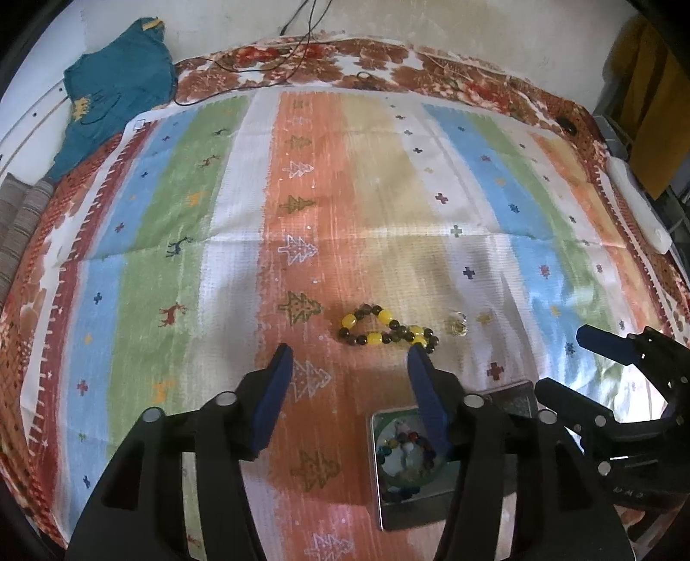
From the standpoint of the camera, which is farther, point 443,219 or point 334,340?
point 443,219

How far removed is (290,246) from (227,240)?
0.242 ft

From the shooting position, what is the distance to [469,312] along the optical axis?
0.865ft

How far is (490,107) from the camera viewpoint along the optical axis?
55.6 centimetres

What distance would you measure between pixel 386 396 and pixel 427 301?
0.344 feet

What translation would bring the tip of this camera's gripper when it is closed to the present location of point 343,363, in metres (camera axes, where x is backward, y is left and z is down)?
(-0.100, 0.005, 0.036)

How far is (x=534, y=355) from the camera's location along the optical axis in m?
0.241

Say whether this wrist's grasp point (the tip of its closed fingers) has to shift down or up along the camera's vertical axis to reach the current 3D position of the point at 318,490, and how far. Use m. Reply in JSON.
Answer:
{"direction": "down", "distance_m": 0.135}

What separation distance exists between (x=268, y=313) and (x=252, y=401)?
169mm

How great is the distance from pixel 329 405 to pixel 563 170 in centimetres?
74.9

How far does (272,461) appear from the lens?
177mm

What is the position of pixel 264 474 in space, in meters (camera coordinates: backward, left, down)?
(-0.170, 0.071, 0.156)

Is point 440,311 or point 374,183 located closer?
point 440,311

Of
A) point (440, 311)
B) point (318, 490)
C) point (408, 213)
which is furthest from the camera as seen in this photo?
point (408, 213)

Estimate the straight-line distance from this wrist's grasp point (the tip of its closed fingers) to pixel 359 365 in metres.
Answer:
0.109

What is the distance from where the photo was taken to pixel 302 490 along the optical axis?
0.552 ft

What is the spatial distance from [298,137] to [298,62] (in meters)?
0.401

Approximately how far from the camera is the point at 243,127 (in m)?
0.374

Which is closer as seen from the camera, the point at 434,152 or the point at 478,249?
the point at 478,249

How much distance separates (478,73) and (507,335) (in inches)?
32.98

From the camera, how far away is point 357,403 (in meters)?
0.216

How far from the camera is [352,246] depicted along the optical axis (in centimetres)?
28.8

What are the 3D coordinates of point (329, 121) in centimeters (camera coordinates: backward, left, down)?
(-40.2, 3.6, -28.7)

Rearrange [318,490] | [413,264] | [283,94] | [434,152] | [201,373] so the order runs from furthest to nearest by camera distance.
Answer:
[283,94] → [434,152] → [413,264] → [201,373] → [318,490]

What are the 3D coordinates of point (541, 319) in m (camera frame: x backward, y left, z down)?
(-0.268, -0.242, 0.043)

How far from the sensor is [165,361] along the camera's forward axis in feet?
0.668

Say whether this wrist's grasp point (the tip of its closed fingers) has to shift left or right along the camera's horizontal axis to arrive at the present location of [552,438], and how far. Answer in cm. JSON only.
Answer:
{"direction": "right", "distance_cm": 6.0}
